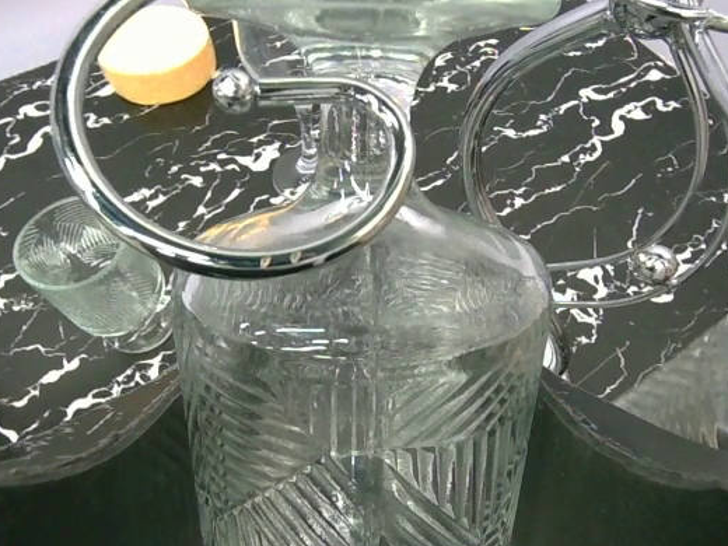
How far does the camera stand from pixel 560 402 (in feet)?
0.305

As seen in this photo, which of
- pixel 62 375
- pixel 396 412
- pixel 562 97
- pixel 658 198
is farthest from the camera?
pixel 562 97

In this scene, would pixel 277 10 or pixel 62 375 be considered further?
pixel 62 375

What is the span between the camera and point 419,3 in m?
0.080

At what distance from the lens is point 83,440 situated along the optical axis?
82mm

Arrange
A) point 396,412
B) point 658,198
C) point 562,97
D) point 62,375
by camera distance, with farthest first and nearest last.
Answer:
1. point 562,97
2. point 658,198
3. point 62,375
4. point 396,412

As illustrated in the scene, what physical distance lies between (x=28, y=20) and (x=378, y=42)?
0.652 m

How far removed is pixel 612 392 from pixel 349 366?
0.367 m

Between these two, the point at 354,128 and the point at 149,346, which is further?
the point at 149,346

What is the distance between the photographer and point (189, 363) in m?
0.091

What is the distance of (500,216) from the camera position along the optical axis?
470mm

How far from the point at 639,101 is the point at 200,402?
1.862 feet

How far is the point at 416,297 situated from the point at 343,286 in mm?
11

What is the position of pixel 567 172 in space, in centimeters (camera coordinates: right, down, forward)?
(18.4, -9.0, 49.3)

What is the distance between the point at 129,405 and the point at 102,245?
29.8 centimetres

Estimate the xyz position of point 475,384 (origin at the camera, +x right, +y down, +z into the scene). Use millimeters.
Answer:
(17, 17, 83)

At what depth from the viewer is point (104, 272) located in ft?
1.045

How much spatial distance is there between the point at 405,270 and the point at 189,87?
523 mm

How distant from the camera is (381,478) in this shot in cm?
8.3

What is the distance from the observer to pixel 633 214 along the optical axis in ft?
1.539

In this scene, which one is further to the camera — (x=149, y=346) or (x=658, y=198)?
(x=658, y=198)

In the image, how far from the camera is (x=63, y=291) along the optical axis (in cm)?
31.4

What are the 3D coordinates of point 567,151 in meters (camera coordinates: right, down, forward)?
(0.188, -0.112, 0.506)
